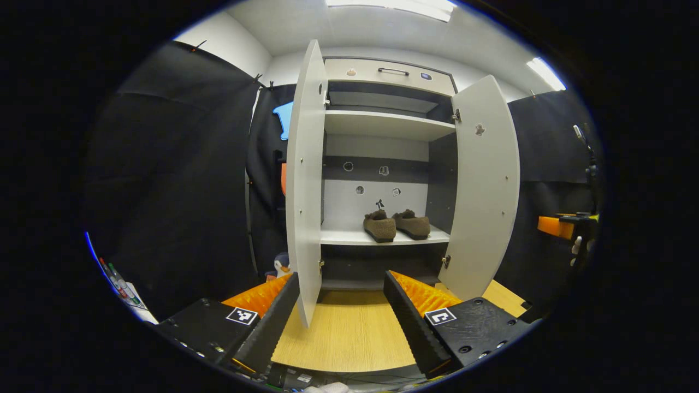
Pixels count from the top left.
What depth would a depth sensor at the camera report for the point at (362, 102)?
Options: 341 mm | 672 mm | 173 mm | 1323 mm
672 mm
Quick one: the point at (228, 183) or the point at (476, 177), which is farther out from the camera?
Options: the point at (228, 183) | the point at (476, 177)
the point at (228, 183)
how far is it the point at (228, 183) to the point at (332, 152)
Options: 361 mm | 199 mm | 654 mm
654 mm
